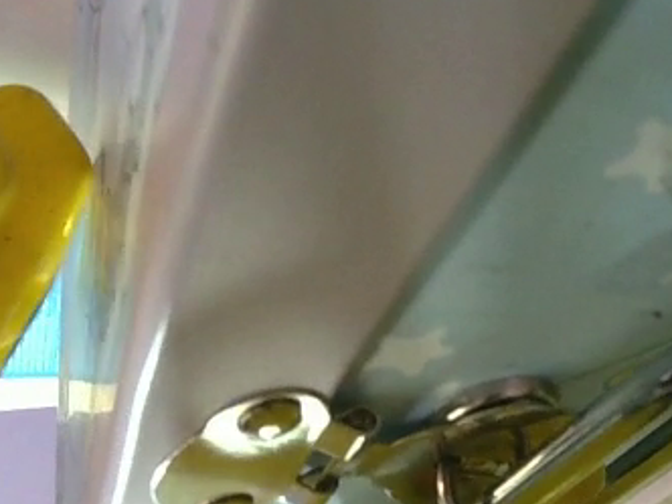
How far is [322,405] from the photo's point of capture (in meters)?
0.069

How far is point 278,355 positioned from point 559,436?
1.10 inches

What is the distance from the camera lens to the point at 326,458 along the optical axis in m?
0.074

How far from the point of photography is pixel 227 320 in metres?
0.061

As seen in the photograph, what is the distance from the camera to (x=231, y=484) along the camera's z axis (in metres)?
0.075

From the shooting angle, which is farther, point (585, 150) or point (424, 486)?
point (424, 486)

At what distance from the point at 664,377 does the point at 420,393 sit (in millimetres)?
22

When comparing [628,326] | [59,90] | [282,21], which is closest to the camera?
[282,21]

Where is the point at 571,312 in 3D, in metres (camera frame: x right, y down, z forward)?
(0.020, 0.005, 0.065)

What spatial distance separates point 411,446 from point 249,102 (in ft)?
0.132

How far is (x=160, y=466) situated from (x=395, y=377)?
23mm

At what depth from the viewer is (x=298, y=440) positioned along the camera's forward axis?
72 millimetres

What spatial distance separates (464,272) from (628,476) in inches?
1.23

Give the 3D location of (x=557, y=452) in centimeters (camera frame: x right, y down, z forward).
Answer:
(2.0, 1.8, 6.9)

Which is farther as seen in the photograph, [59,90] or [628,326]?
[59,90]

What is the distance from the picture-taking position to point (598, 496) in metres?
0.075

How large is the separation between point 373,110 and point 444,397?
0.105 feet

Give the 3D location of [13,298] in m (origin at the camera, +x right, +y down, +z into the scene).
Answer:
(-0.044, 0.007, 0.114)

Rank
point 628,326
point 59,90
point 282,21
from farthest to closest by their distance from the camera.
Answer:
point 59,90, point 628,326, point 282,21

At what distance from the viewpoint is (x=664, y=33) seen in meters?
0.047

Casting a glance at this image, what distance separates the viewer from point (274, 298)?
59 mm

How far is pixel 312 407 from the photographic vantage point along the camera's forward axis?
0.069 metres

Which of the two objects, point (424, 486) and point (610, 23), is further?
point (424, 486)
